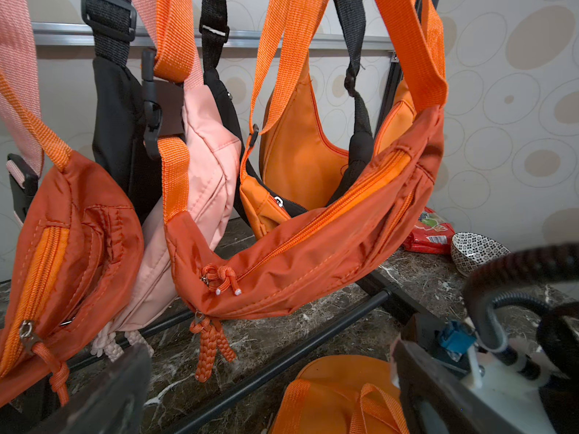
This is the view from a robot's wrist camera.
[request] Closer to the jaws, the bag @ (x=79, y=243) or is it the pink strap @ (x=1, y=16)?
[reply] The bag, it's closer.
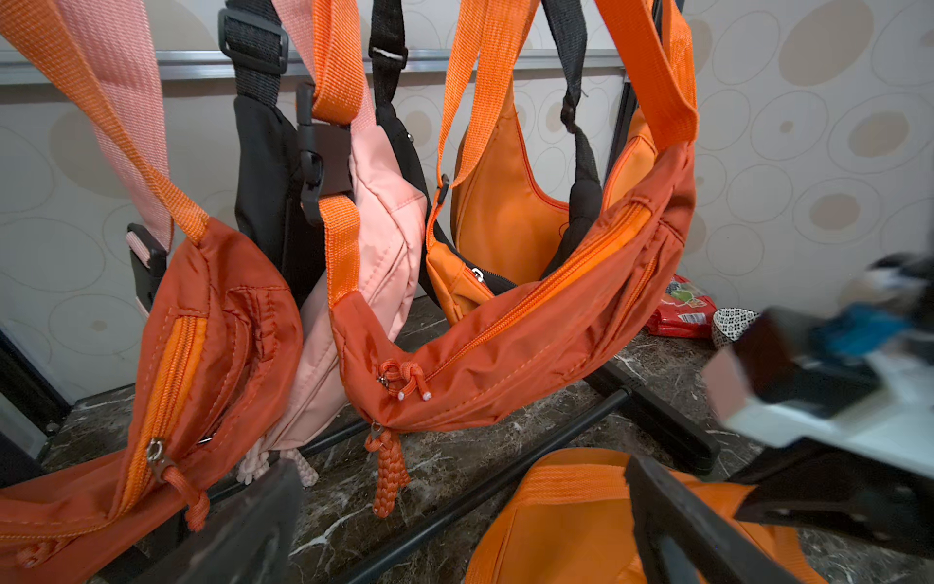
[request] Closer to the jaws, the bag @ (x=222, y=333) or is it the pink strap @ (x=108, y=25)?
[reply] The bag, it's closer.
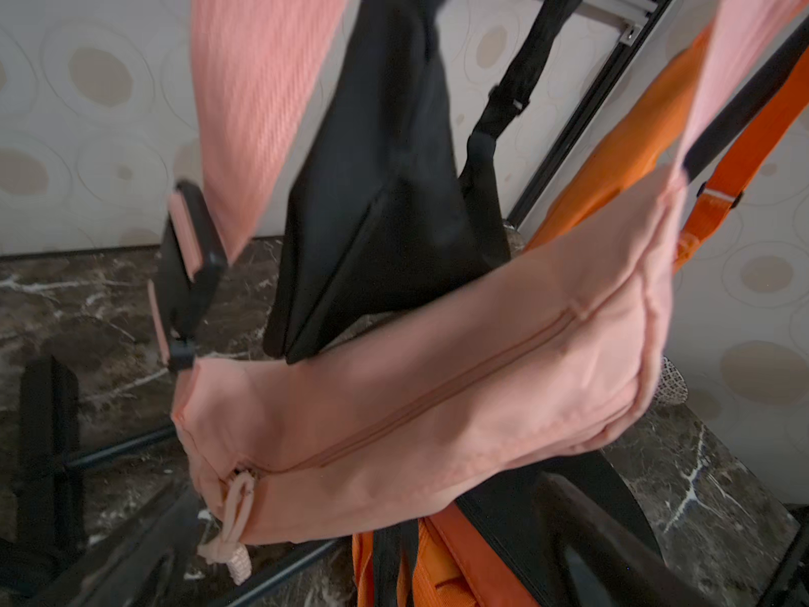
[request] Closer to the jaws, the pink bag @ (x=512, y=376) or is it the black strap @ (x=546, y=32)?
[reply] The pink bag, it's closer.
